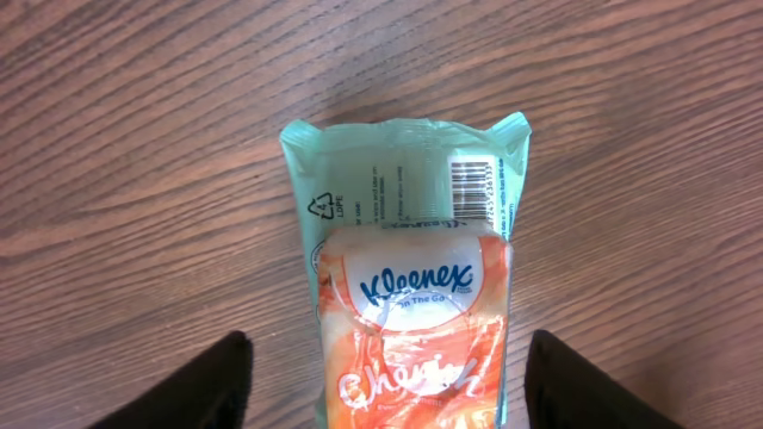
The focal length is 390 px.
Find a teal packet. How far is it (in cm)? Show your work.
Location: (403, 173)
Edge pixels: (299, 219), (525, 174)
Size in pixels = sqrt((525 - 299)^2 + (219 - 174)^2) = 230 px
Real size ≈ 7.6 cm
Distance from the camera = focal length * real size / size in pixels = 390 * 7.6 / 230 = 12.9 cm
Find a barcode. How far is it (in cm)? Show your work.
Location: (472, 173)
Edge pixels: (452, 191), (494, 191)
Size in pixels = 494 - 452 = 42 px
Real size ≈ 1.4 cm
Distance from the camera = focal length * real size / size in pixels = 390 * 1.4 / 42 = 13.0 cm
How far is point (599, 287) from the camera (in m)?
0.257
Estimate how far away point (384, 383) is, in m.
0.111
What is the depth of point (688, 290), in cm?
26.1
